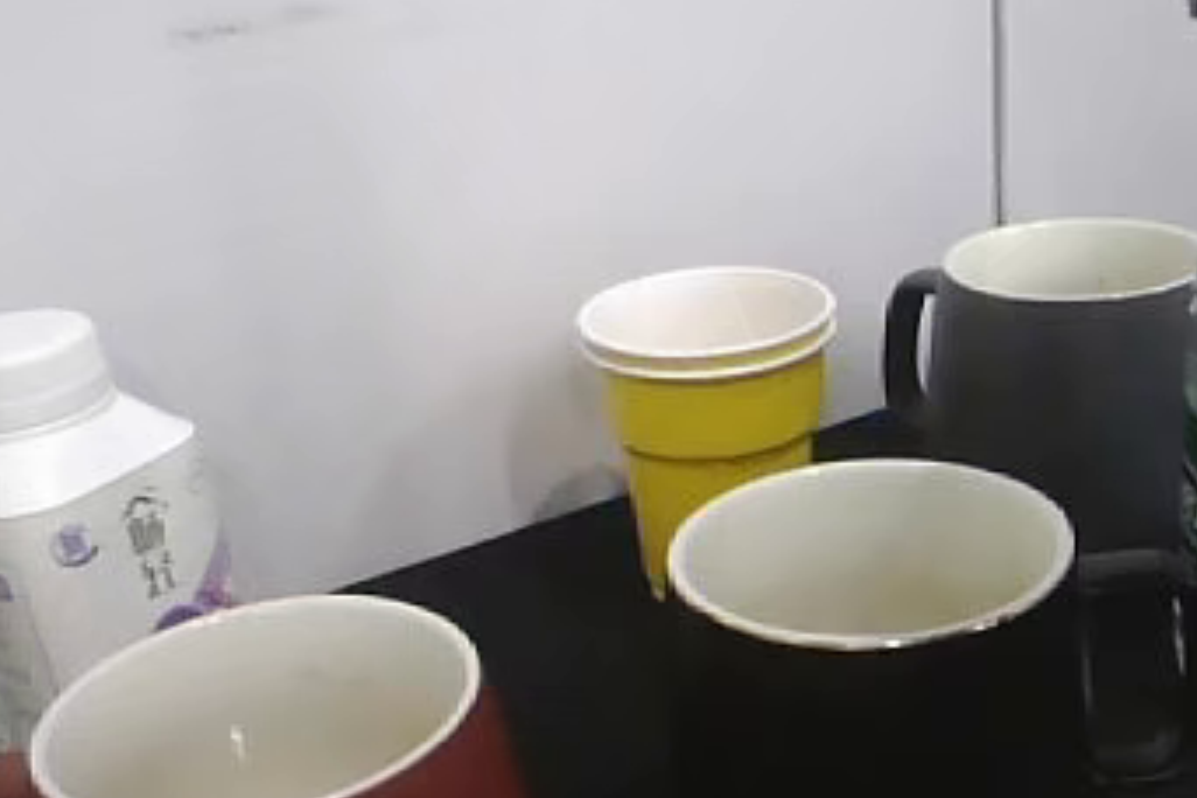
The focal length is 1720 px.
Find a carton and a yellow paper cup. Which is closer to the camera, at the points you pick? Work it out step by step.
Carton: at (29, 516), depth ≈ 36.1 cm
Yellow paper cup: at (708, 393), depth ≈ 46.1 cm
Compare the depths: 36.1 < 46.1
Answer: carton
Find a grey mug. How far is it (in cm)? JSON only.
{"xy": [1041, 334], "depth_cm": 47.1}
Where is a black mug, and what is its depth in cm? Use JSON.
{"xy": [890, 652], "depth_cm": 30.5}
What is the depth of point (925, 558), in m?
0.36
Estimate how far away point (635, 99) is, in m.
0.53
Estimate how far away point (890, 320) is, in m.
0.56
